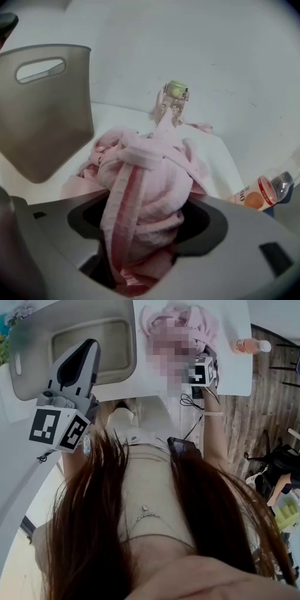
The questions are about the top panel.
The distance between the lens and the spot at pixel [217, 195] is 171 millimeters.
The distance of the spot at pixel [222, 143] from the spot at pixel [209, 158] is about 190 millimeters.
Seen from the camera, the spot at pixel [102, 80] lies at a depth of 384 millimeters.
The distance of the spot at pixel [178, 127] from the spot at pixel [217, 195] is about 294 millimeters.
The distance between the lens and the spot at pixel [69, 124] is 145 millimeters.
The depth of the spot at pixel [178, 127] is 375 millimeters.
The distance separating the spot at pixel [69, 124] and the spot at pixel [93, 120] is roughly 196 millimeters.
